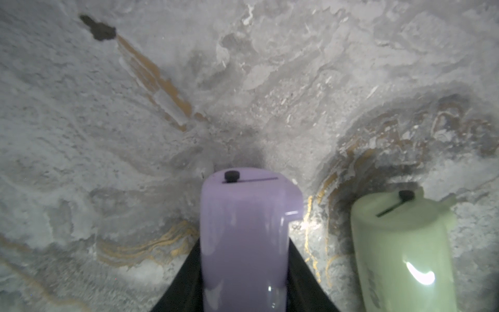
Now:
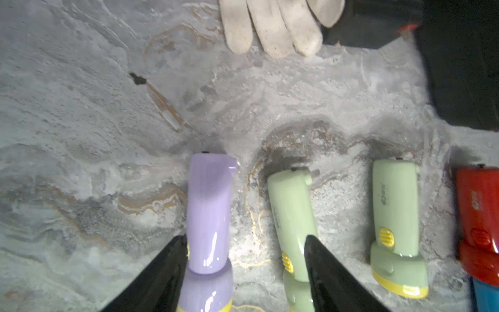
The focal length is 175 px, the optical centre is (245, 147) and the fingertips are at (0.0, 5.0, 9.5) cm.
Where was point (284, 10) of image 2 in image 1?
out of view
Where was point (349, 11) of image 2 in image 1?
out of view
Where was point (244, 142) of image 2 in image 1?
[306, 143]
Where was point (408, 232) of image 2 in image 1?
out of view
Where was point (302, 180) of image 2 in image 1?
[444, 231]
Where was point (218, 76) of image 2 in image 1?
[257, 13]
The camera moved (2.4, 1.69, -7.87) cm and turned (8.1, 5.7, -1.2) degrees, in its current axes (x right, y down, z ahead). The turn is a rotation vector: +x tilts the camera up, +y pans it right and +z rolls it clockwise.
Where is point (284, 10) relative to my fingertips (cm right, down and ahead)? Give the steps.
Match in image 1: out of view, so can't triangulate
Estimated depth ≈ 17.0 cm
Right of the camera ≈ 3.8 cm
Down from the camera ≈ -12.5 cm
From the fingertips = (right, down, depth) - fingertips = (3.8, -12.5, 17.0) - (0.0, 5.0, 9.5) = (3.8, -17.5, 7.5) cm
Between the fingers? no
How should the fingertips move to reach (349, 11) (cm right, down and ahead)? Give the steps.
Match in image 1: out of view, so can't triangulate
Estimated depth ≈ 14.9 cm
Right of the camera ≈ 8.9 cm
Down from the camera ≈ -10.9 cm
From the fingertips = (right, down, depth) - fingertips = (8.9, -10.9, 14.9) - (0.0, 5.0, 9.5) = (8.9, -15.9, 5.4) cm
Between the fingers? no
